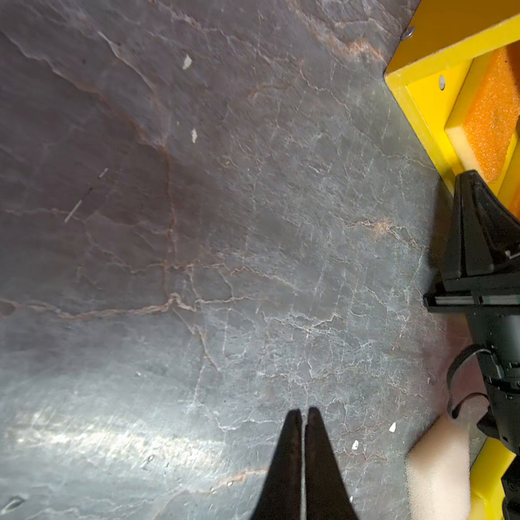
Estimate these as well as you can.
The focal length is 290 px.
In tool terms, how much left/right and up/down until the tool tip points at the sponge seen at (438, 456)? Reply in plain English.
13.0 centimetres right and 19.4 centimetres down, then it's aligned.
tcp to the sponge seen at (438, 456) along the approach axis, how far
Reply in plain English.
10.7 centimetres ahead.
